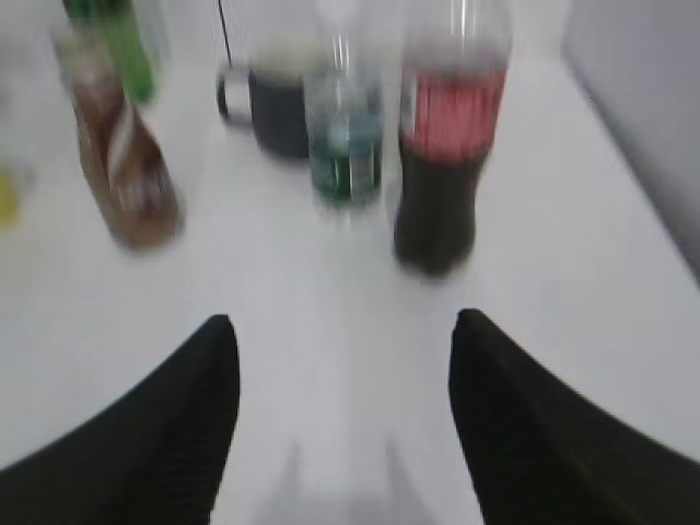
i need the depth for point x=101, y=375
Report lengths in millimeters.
The camera is 426 millimeters from point x=101, y=375.

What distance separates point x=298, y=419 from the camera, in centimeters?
It's roughly 40.7 centimeters from the lens.

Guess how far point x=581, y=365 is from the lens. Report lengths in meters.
Estimated at 0.437 meters.

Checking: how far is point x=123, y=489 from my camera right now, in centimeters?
That's 6.2 centimeters.

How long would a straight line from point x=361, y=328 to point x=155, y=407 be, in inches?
Looks like 15.5 inches.

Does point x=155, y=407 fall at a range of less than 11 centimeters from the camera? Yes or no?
Yes.

